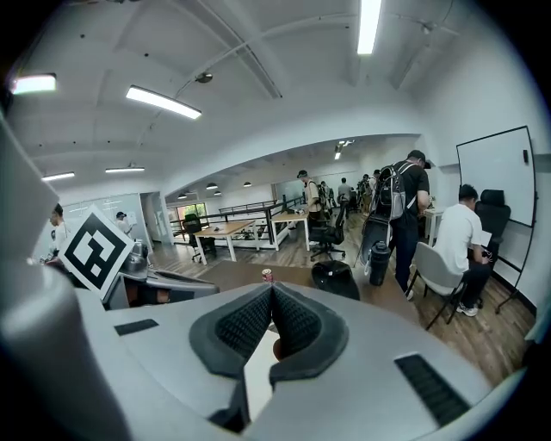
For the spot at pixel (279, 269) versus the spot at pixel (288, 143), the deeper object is the spot at pixel (288, 143).
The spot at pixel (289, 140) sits 7.7 ft from the camera.
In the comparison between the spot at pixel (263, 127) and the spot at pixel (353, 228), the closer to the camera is the spot at pixel (263, 127).
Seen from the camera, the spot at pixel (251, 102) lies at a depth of 7.9 ft.
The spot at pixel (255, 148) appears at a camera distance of 8.6 ft.
